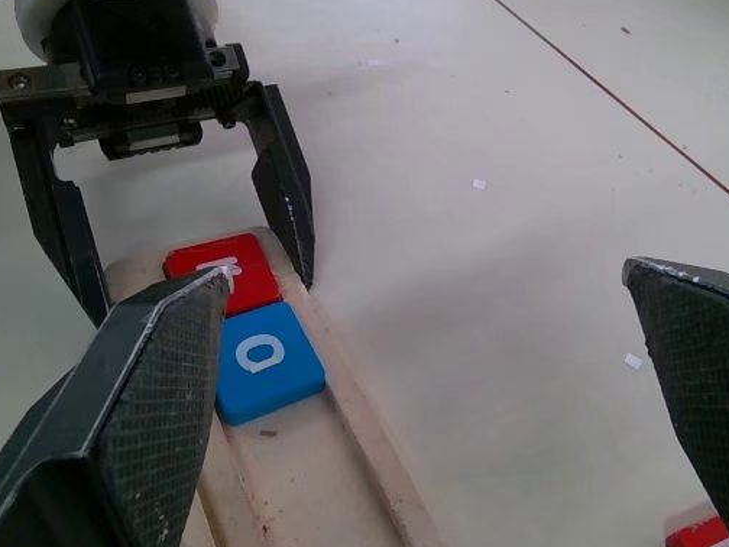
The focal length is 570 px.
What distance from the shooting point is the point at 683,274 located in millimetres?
85

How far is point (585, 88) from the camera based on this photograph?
31.0 centimetres

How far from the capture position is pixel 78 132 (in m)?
0.18

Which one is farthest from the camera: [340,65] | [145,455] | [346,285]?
[340,65]

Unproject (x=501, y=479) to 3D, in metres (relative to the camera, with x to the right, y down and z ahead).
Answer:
(0.041, 0.062, 0.172)

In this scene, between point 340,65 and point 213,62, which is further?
point 340,65

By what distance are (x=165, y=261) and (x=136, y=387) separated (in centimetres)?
14.0

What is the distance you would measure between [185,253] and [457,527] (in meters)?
0.12

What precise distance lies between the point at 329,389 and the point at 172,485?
107mm

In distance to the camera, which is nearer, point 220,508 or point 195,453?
point 195,453

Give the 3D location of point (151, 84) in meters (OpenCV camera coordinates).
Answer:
(-0.060, -0.053, 0.160)

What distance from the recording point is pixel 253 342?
18.0 cm

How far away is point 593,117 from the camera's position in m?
0.29

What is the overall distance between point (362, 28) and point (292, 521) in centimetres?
26.7

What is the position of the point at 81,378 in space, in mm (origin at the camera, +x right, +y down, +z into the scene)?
(-32, 12, 66)

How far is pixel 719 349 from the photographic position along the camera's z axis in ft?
0.24

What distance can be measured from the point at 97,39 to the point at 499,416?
0.534 feet

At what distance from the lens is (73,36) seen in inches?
6.44

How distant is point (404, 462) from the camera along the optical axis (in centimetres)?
17.3

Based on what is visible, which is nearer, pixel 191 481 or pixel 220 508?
pixel 191 481

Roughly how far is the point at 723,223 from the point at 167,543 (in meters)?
0.26

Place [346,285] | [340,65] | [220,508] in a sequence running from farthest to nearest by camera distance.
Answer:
[340,65] → [346,285] → [220,508]

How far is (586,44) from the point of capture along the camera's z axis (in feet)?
1.11
